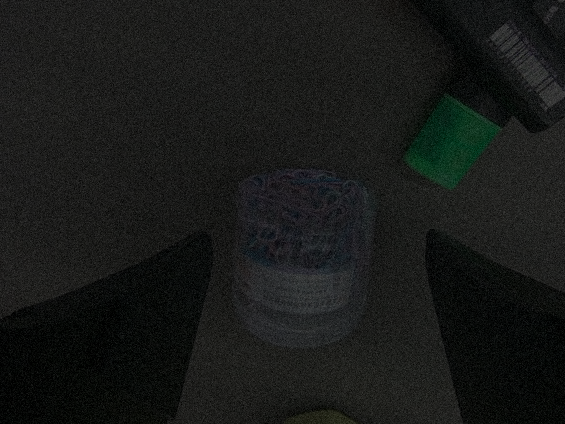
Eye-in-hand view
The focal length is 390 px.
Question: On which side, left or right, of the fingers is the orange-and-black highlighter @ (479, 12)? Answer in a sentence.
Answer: The orange-and-black highlighter @ (479, 12) lies to the gripper's right.

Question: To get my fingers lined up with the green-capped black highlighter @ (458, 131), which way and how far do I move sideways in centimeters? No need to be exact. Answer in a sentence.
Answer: The lateral move that lines the hand up with the green-capped black highlighter @ (458, 131) is 6 centimeters right.

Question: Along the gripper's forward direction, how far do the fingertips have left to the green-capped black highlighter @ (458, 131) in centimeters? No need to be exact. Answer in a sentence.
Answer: Ignoring sideways offset, the green-capped black highlighter @ (458, 131) is ahead of the fingertips along the approach axis by 4 centimeters.

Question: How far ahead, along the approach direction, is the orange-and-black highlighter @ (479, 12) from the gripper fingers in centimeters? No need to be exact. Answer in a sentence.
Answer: Only counting the approach direction, the orange-and-black highlighter @ (479, 12) is forward of the fingertip plane by 5 centimeters.

